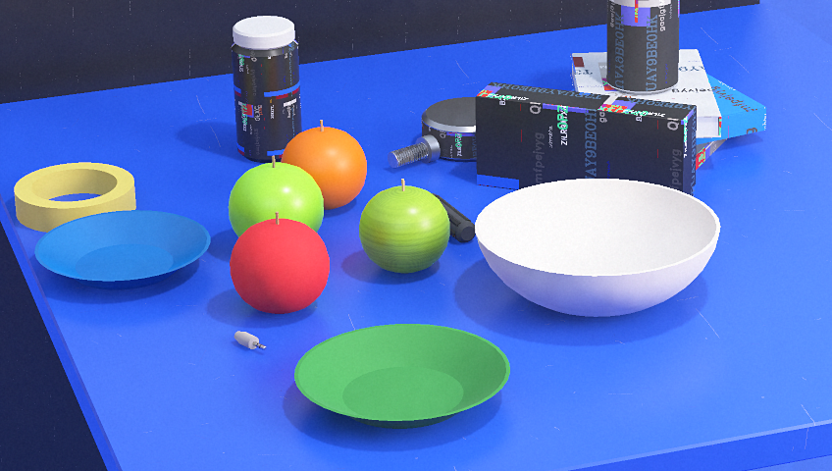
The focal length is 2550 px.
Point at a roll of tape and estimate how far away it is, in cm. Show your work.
Position in the image: (72, 183)
Edges: (15, 207), (132, 177)
Size in pixels = √((132 − 15)² + (207 − 177)²) = 121 px
Actual size ≈ 10.8 cm
Depth = focal length × actual size ÷ size in pixels = 2550 × 10.8 ÷ 121 = 227.6 cm
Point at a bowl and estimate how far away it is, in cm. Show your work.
Position in the image: (598, 243)
Edges: (480, 247), (714, 247)
Size in pixels = 714 − 480 = 234 px
Actual size ≈ 18.5 cm
Depth = focal length × actual size ÷ size in pixels = 2550 × 18.5 ÷ 234 = 201.6 cm
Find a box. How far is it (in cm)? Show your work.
Position in the image: (581, 138)
Edges: (475, 135), (696, 143)
Size in pixels = √((696 − 475)² + (143 − 135)²) = 221 px
Actual size ≈ 19.8 cm
Depth = focal length × actual size ÷ size in pixels = 2550 × 19.8 ÷ 221 = 228.5 cm
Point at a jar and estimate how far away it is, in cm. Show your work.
Position in the image: (266, 86)
Edges: (233, 91), (299, 87)
Size in pixels = √((299 − 233)² + (91 − 87)²) = 66 px
Actual size ≈ 6.0 cm
Depth = focal length × actual size ÷ size in pixels = 2550 × 6.0 ÷ 66 = 231.8 cm
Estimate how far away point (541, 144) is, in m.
2.254
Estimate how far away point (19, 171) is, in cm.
235.7
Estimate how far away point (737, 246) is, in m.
2.155
